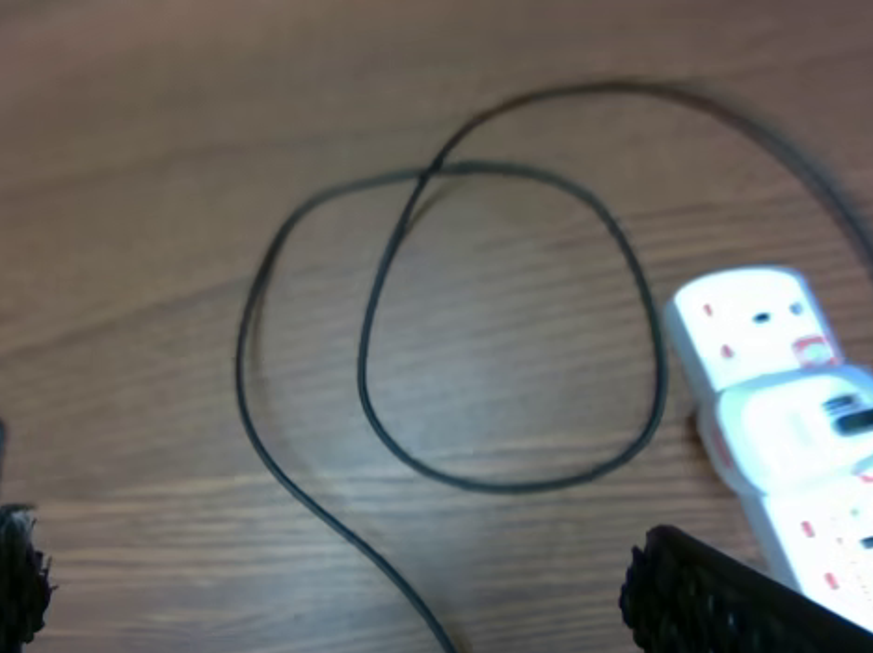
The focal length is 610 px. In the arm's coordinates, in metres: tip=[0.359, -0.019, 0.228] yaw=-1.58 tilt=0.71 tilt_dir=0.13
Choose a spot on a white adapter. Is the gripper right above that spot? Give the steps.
White adapter: at (814, 477)
Spot straight below the gripper: (403, 516)
Offset right in the picture ≈ 0.171 m
Offset up in the picture ≈ 0.019 m
Picture right, in the arm's axes = (cos(yaw), sin(yaw)) = (cos(-1.58), sin(-1.58)) = (-0.009, -1.000)
Picture up, in the arm's axes = (-sin(yaw), cos(yaw)) = (1.000, -0.009)
Move = offset right × picture right + offset up × picture up = 0.171 × (-0.009, -1.000) + 0.019 × (1.000, -0.009) = (0.017, -0.171) m
Goal = tip + move = (0.359, -0.019) + (0.017, -0.171) = (0.376, -0.190) m
Distance to move = √(0.017² + (-0.171)²) = 0.172 m
Lined up (within 0.02 m)? 0.172 ≥ 0.02, so no
